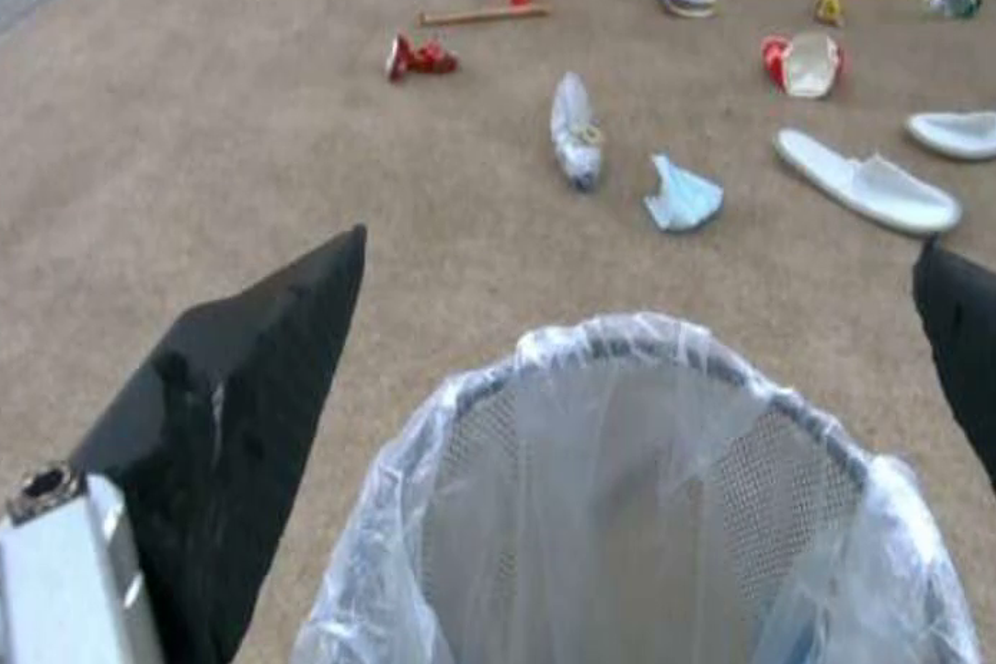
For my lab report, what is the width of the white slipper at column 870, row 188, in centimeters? Roughly 7.6 cm.
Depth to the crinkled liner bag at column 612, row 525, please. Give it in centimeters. Roughly 37.6 cm.
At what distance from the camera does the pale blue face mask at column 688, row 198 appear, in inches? Roughly 35.4 in.
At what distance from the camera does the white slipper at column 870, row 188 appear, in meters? Roughly 0.954 m.
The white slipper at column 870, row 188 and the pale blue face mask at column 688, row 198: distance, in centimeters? Roughly 26.1 cm.
